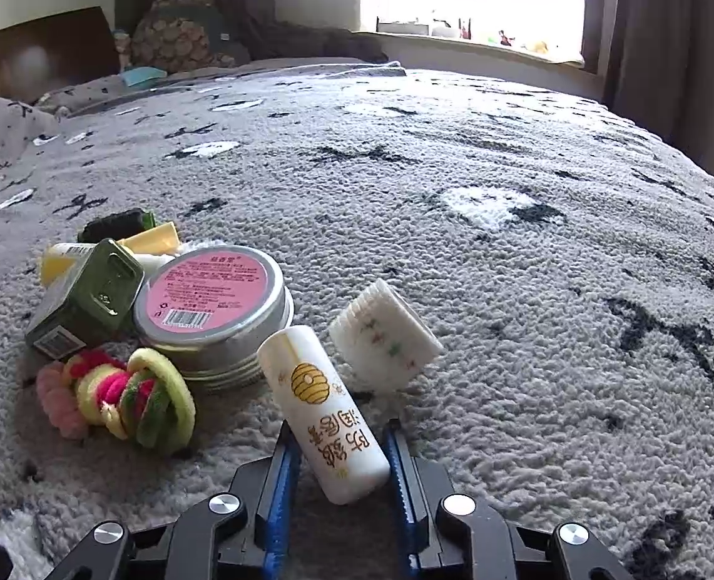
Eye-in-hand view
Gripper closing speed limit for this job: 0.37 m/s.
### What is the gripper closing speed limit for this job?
The gripper closing speed limit is 0.37 m/s.

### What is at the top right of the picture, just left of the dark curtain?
A bright window

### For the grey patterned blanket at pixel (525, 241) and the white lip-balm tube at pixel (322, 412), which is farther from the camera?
The grey patterned blanket

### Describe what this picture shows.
A two-fingered gripper is at a small white tube on a fluffy grey patterned bed cover, with a round tin, colourful hair ties and other small items nearby and a bright window behind.

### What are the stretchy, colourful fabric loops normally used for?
Tying up hair

